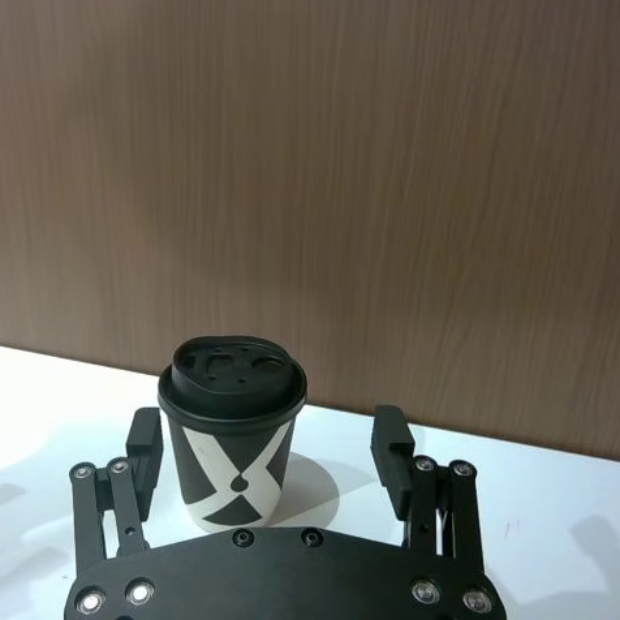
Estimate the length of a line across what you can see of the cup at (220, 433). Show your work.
Real span ≈ 7.1 cm
Opposite edges: (171, 433), (292, 433)
Span in pixels = 292 - 171 = 121 px
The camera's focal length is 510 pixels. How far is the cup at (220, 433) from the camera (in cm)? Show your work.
Distance = focal length * real span / span in pixels = 510 * 7.1 / 121 = 29.9 cm
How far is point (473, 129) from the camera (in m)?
0.345
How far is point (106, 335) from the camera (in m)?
0.515
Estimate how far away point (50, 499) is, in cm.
35.0
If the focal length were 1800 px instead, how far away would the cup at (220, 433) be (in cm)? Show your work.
Distance = focal length * real span / span in pixels = 1800 * 7.1 / 121 = 105.6 cm
